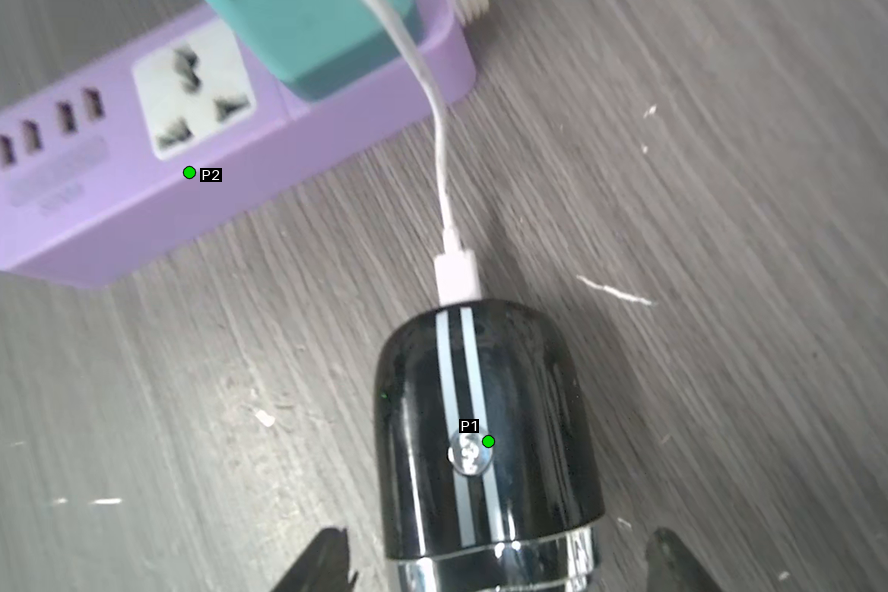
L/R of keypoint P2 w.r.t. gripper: left
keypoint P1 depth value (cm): 11.9
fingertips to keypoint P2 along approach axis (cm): 8.0
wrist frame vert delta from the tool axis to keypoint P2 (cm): 4.3 up
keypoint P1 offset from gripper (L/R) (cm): 0.7 left
